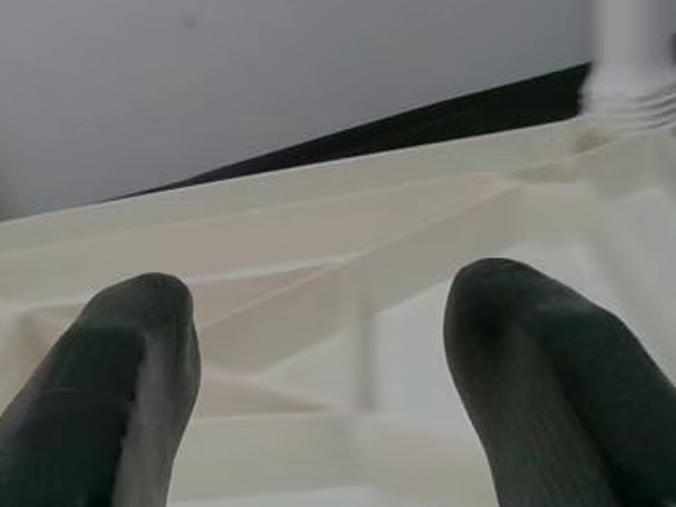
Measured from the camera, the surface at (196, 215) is 43 centimetres away.
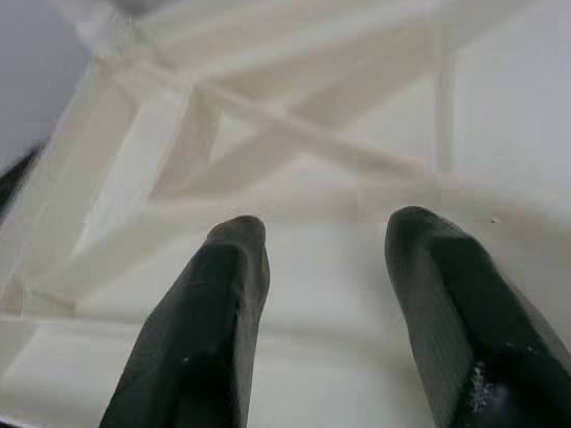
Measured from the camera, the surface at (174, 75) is 31 centimetres away.
